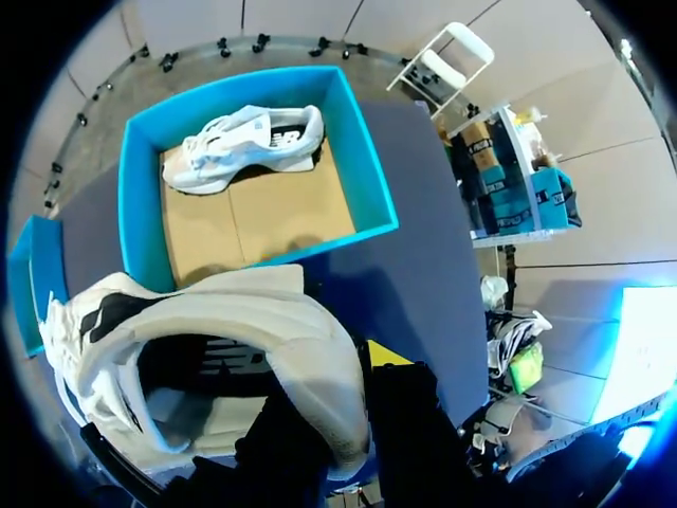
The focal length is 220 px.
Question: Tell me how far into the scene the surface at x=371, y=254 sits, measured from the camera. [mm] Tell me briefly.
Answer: The z-distance from the camera to the surface at x=371, y=254 is 431 mm.

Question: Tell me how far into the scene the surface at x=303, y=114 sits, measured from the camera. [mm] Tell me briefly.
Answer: The z-distance from the camera to the surface at x=303, y=114 is 293 mm.

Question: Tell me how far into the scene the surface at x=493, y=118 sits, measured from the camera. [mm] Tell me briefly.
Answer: The z-distance from the camera to the surface at x=493, y=118 is 923 mm.

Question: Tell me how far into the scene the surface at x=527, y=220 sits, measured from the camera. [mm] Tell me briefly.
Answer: The z-distance from the camera to the surface at x=527, y=220 is 1035 mm.

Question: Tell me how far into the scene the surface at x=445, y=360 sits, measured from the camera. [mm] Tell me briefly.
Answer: The z-distance from the camera to the surface at x=445, y=360 is 492 mm.

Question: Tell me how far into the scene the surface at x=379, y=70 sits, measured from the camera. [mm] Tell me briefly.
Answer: The z-distance from the camera to the surface at x=379, y=70 is 1386 mm.

